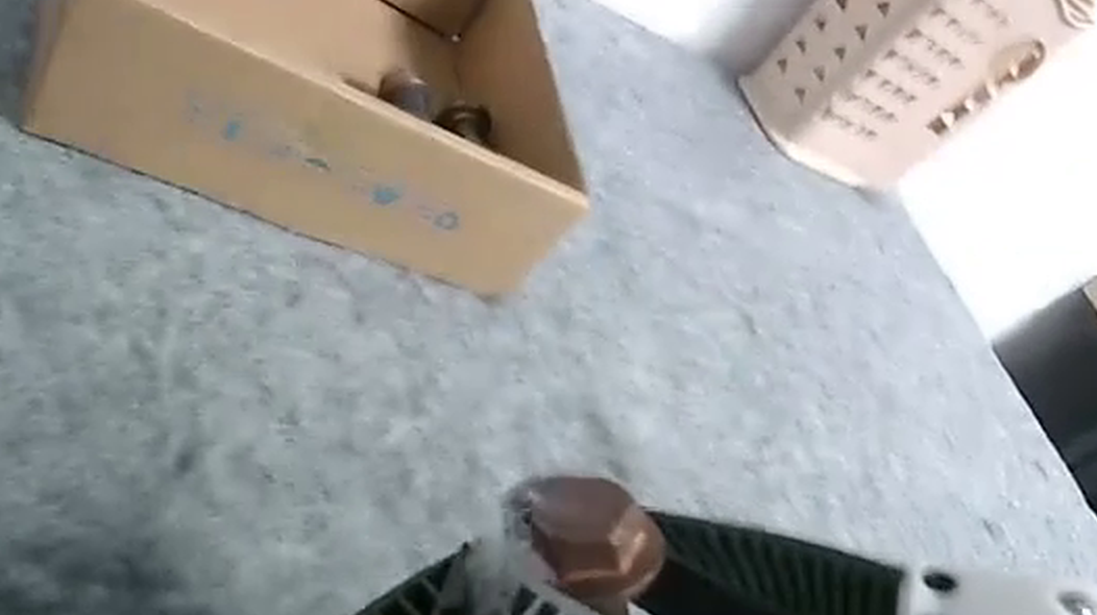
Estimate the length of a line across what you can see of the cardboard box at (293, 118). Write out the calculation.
Actual size ~ 16.8 cm
Edge pixels: (23, 118), (564, 118)
Size in pixels = 564 - 23 = 541 px
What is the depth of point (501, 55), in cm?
36.8
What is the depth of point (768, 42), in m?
0.628
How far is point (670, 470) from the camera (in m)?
0.335
